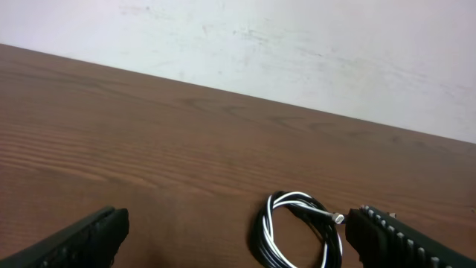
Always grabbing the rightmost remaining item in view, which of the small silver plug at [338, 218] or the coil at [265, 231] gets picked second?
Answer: the coil
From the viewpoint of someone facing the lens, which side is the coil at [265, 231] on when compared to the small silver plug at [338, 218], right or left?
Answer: right
